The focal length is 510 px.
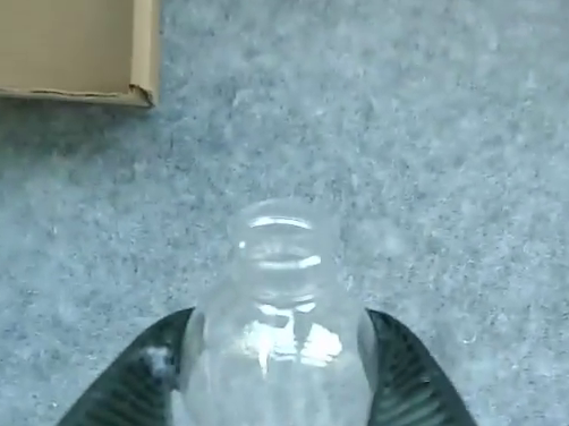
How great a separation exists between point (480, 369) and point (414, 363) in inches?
6.24

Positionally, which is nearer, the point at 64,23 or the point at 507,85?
the point at 64,23

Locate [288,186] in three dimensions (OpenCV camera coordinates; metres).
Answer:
(0.002, -0.011, 0.220)

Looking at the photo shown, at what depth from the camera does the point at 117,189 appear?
8.37 inches

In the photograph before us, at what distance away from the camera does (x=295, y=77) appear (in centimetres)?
21.7

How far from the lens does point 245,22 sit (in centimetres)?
21.4

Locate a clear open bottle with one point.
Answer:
(283, 240)

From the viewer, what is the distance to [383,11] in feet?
0.723

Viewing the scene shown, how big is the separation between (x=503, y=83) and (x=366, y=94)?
0.064 metres

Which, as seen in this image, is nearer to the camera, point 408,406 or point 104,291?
point 408,406

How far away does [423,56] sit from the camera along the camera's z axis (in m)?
0.224

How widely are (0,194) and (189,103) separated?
0.273 feet

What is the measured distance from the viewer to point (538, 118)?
23.2cm

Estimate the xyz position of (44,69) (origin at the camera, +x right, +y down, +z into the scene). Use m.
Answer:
(-0.094, -0.056, 0.205)

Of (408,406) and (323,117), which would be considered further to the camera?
(323,117)

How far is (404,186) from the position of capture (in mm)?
227

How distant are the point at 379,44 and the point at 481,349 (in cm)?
14.6

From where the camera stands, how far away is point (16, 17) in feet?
0.665
